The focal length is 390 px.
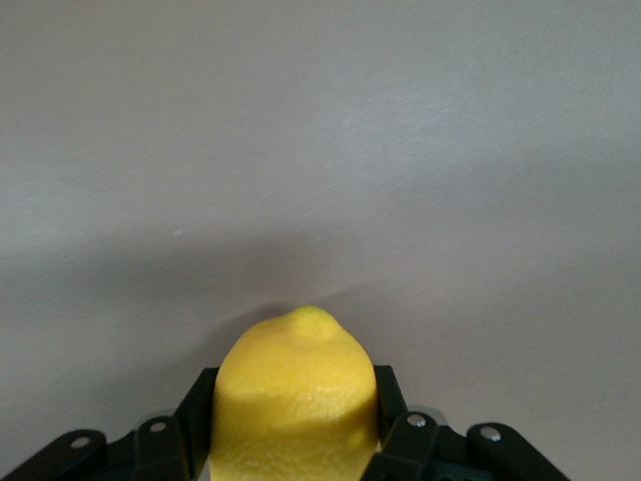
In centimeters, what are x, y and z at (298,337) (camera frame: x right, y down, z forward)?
(-0.9, 3.6, 14.6)

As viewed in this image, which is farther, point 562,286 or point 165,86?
point 562,286

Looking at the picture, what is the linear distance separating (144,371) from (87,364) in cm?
2.5

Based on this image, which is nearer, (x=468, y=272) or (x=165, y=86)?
(x=165, y=86)

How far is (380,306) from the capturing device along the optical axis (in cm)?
18.3

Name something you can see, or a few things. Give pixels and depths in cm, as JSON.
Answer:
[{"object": "lemon", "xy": [295, 372], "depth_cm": 13.1}]

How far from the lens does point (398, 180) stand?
0.582 feet

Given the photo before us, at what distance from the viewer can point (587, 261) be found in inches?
7.47

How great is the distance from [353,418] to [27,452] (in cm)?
15.7

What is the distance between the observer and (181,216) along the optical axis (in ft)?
0.560

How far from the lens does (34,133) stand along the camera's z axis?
0.162 meters

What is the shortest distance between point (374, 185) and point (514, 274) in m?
0.081

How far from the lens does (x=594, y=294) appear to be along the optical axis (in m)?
0.192

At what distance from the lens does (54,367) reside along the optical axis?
0.566 ft

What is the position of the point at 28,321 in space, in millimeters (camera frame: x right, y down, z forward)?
(-130, 35, 170)

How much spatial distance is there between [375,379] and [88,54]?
6.89 inches

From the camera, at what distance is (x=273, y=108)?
169mm
